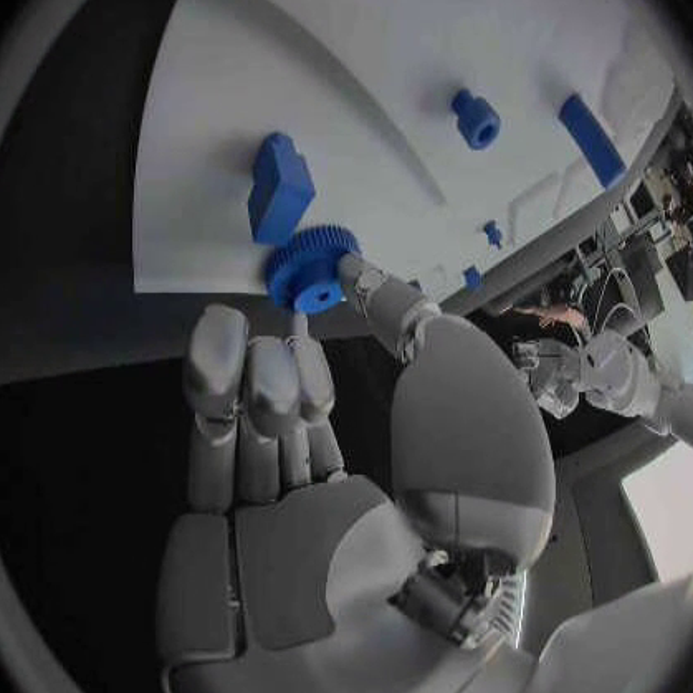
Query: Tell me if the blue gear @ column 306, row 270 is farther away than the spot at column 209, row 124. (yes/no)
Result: yes
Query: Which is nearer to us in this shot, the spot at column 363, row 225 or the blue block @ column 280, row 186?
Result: the blue block @ column 280, row 186
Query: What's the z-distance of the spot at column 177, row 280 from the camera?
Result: roughly 0.096 metres
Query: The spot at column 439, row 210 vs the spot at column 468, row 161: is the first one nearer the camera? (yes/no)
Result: no
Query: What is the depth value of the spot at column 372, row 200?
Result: roughly 0.108 metres
